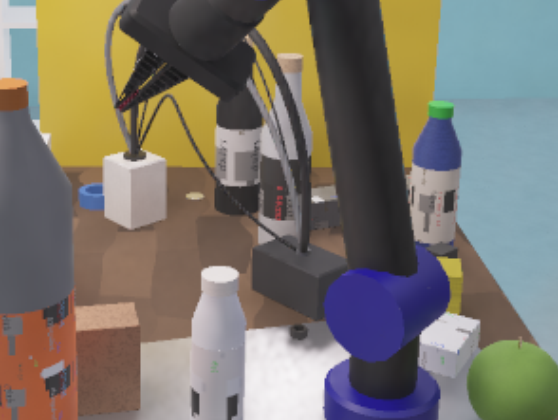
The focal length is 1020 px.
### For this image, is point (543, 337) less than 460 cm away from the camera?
yes

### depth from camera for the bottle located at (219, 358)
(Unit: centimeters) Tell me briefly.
Along the camera's viewing axis, the bottle located at (219, 358) is 82.9 cm out.

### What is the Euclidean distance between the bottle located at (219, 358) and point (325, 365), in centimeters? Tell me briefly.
A straight line from the bottle located at (219, 358) to point (325, 365) would be 17.7 cm long.

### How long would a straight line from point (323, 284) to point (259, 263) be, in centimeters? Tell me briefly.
distance from point (323, 284) to point (259, 263) is roughly 8.6 cm

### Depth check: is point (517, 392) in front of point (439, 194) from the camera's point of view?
yes

